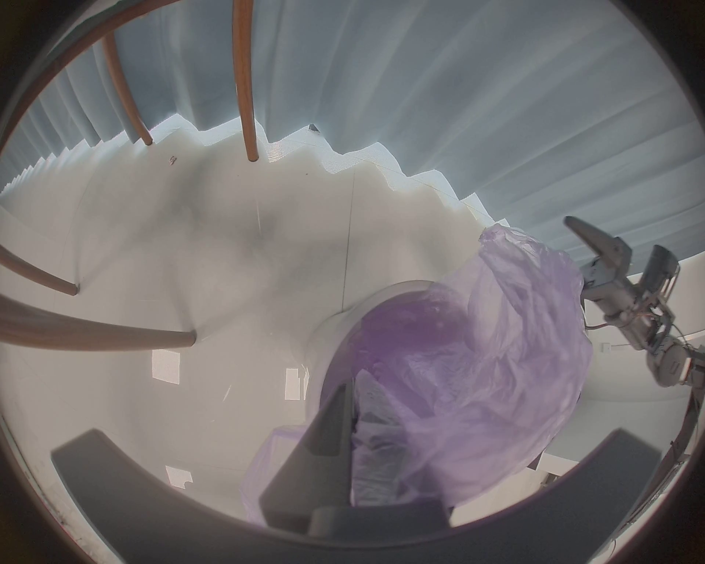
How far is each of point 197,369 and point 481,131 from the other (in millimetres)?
826

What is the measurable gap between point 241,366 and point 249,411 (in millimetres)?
91

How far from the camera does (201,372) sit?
27.8 centimetres

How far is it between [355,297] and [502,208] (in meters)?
0.643

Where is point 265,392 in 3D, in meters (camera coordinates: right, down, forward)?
(-0.166, 0.210, 0.312)

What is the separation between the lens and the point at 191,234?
311 millimetres

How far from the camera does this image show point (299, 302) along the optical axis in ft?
1.202

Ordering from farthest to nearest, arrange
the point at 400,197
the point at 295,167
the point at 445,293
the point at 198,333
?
the point at 400,197 → the point at 295,167 → the point at 198,333 → the point at 445,293

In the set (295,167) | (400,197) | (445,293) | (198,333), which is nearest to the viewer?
(445,293)

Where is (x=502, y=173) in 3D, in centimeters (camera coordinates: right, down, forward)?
(42.3, -30.7, 40.2)

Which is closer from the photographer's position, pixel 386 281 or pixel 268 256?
pixel 268 256

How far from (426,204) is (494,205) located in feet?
0.996

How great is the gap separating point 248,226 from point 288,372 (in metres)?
0.305

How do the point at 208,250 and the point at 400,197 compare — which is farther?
the point at 400,197

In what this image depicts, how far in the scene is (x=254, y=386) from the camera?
0.308m

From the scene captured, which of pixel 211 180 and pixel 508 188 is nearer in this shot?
pixel 211 180

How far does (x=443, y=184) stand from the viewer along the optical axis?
1.879 feet

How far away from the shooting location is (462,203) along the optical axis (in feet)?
2.001

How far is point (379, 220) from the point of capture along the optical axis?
1.527 ft

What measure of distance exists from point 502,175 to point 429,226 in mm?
269

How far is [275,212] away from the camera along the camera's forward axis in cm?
38.0

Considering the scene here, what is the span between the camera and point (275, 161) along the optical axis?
1.312ft

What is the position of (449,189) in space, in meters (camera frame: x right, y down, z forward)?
(0.337, -0.322, 0.577)
